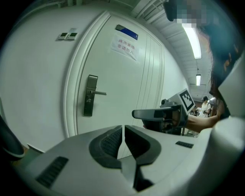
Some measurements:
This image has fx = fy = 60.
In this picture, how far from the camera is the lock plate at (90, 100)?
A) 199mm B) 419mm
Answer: B)
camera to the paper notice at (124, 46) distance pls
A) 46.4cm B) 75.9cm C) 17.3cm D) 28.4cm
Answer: A)
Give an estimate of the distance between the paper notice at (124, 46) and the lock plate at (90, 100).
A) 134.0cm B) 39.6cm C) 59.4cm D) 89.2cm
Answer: C)
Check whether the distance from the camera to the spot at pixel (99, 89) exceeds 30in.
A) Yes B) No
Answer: B)
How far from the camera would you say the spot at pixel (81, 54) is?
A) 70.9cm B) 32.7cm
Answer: B)
